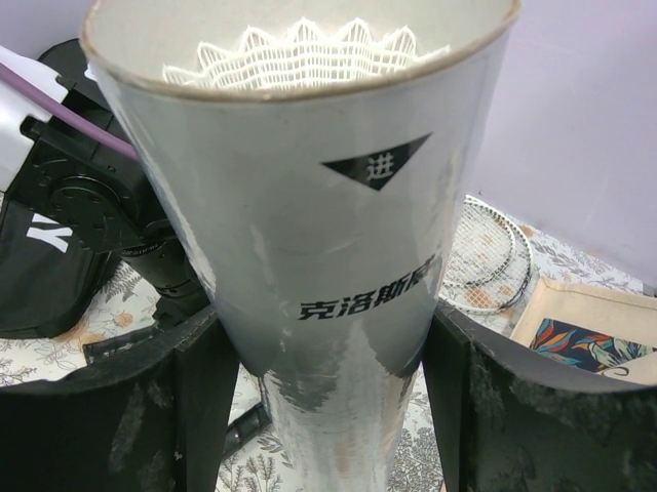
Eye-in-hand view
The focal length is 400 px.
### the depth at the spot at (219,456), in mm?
117mm

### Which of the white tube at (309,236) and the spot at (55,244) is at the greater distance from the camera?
the spot at (55,244)

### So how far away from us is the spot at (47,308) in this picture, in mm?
432mm

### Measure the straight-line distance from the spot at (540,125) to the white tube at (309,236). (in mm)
681mm

